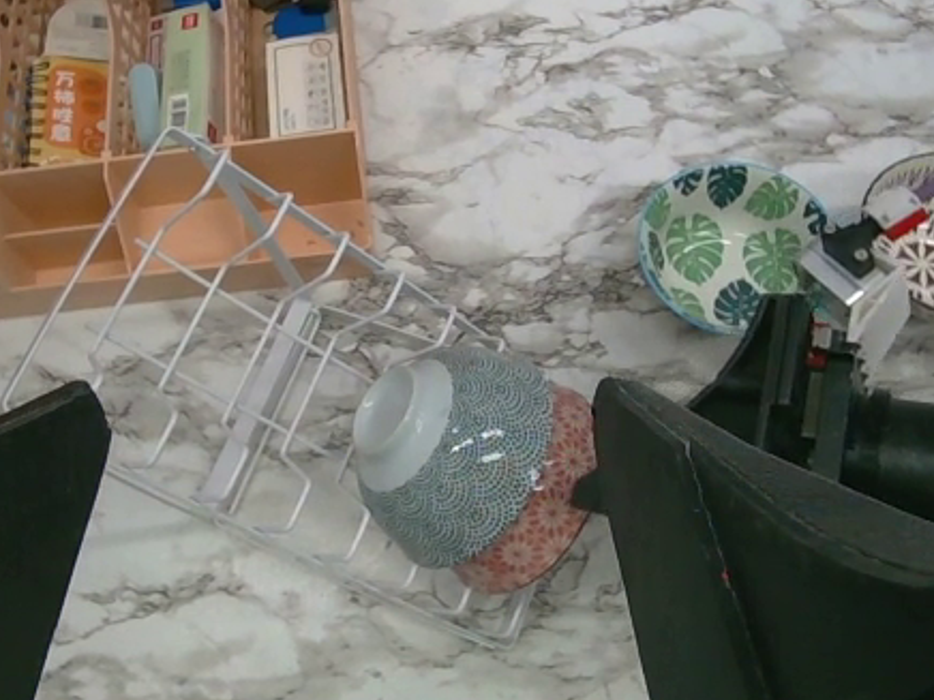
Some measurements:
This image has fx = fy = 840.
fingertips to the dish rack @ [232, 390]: 16.8 inches.
